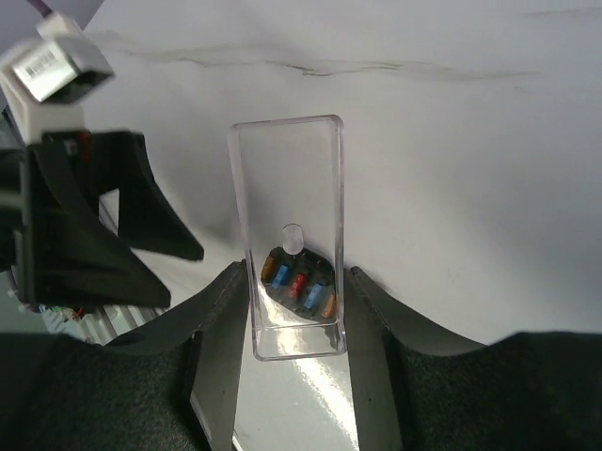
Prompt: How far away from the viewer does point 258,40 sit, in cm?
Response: The camera is 39.4 cm from point 258,40.

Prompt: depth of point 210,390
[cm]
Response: The depth is 7.4 cm.

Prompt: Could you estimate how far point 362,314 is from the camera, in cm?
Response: Around 9.6 cm.

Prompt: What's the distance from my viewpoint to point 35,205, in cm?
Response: Estimated at 21.1 cm.

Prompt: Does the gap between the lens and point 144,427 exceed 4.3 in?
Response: No

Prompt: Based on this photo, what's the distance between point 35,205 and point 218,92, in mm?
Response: About 245 mm apart.

